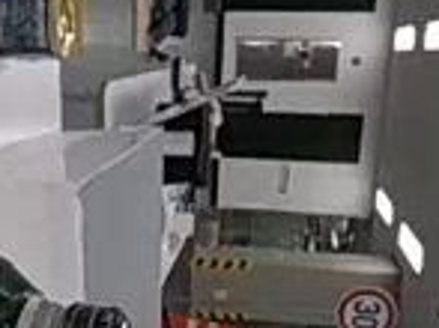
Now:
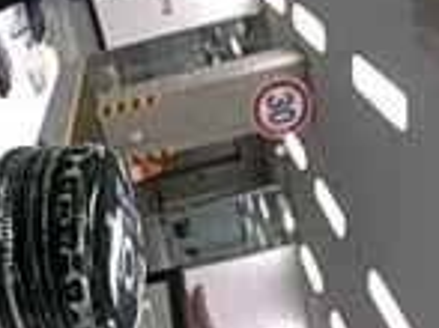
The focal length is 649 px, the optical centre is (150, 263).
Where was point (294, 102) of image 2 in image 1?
[379, 314]
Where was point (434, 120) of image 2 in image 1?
out of view
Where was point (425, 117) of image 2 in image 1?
out of view
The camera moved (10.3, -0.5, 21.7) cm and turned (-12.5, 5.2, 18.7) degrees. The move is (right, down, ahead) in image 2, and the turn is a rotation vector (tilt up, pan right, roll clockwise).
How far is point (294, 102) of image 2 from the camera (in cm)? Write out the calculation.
Match in image 1: (379, 314)
Lens distortion: small
Without the rotation = (379, 314) rotated by (12.5, -5.2, -18.7) degrees = (300, 108)
Disparity in x = 300 - 294 = 6 px, too small to triangulate
Estimated depth ≈ 500.7 cm
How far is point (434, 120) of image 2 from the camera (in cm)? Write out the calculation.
Match in image 1: out of view, so can't triangulate
Estimated depth ≈ 442.6 cm
